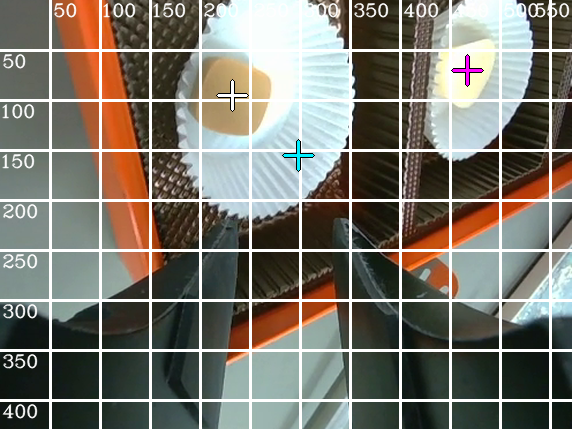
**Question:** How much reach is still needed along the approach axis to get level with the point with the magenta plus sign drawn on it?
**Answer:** About 0.086 m.

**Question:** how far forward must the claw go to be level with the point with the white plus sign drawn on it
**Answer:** About 0.036 m.

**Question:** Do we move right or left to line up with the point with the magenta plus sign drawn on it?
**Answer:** Right.

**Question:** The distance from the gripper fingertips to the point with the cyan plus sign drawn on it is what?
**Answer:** About 0.038 m.

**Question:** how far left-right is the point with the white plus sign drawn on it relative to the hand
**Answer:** 0.018 m to the left.

